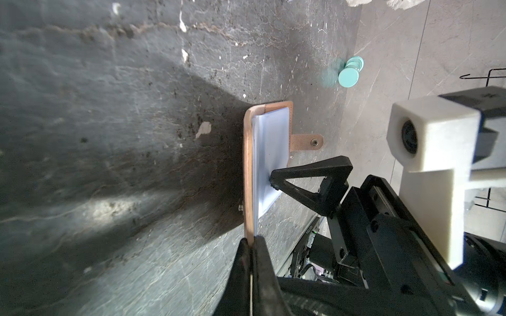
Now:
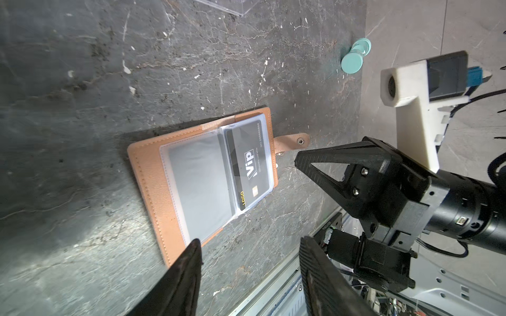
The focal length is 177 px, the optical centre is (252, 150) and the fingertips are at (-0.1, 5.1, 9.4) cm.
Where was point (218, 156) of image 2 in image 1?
[251, 151]
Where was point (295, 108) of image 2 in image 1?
[307, 112]
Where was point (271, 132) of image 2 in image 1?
[291, 132]
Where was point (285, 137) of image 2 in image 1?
[301, 136]
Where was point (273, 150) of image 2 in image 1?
[289, 148]
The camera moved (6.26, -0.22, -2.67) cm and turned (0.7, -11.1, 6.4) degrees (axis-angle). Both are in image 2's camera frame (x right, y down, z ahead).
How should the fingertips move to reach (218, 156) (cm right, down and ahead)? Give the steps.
Match in image 1: (251, 151)
Lens distortion: small
Corrected for the turn = (251, 151) rotated by (-0.7, 11.1, -6.4) degrees = (286, 151)
Disparity in x = 286 - 218 = 68 px
Pixels from centre = 286 - 252 = 34 px
Depth = (focal length * move right - pixels from centre * move ahead) / disparity = (177 * 6.26 - 34 * (-2.67)) / 68 = (1108.02 - (-90.78)) / 68 = 1198.8 / 68 = 17.6 cm
Right of the camera = (x - centre x) * depth / focal length = (218 - 252) * 17.6 / 177 = -3.4 cm
Down from the camera = (y - centre y) * depth / focal length = (156 - 150) * 17.6 / 177 = 0.6 cm
From the fingertips = (right, down, depth) - fingertips = (-3.4, 0.6, 17.6) - (-0.1, 5.1, 9.4) = (-3.3, -4.5, 8.2) cm
Between the fingers? no
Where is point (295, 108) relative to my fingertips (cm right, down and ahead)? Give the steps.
Match in image 1: (307, 112)
Lens distortion: small
Corrected for the turn = (307, 112) rotated by (-0.7, 11.1, -6.4) degrees = (342, 103)
Disparity in x = 342 - 295 = 47 px
Pixels from centre = 342 - 252 = 90 px
Depth = (focal length * move right - pixels from centre * move ahead) / disparity = (177 * 6.26 - 90 * (-2.67)) / 47 = (1108.02 - (-240.3)) / 47 = 1348.32 / 47 = 28.7 cm
Right of the camera ~ 6.8 cm
Down from the camera ~ -6.3 cm
From the fingertips = (right, down, depth) - fingertips = (6.8, -6.3, 28.7) - (-0.1, 5.1, 9.4) = (6.9, -11.4, 19.3) cm
Between the fingers? no
